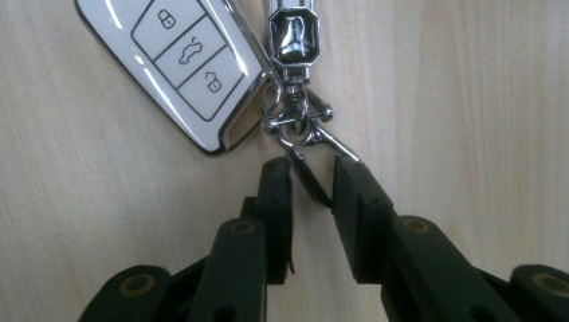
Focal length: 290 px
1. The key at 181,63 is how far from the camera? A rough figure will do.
9 cm
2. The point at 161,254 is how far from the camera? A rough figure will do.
12 cm
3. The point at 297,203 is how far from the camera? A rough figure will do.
12 cm
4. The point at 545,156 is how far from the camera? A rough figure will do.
12 cm
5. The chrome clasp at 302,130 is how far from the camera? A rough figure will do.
11 cm
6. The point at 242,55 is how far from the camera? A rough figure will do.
9 cm
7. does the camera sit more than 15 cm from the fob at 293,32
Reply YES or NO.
NO
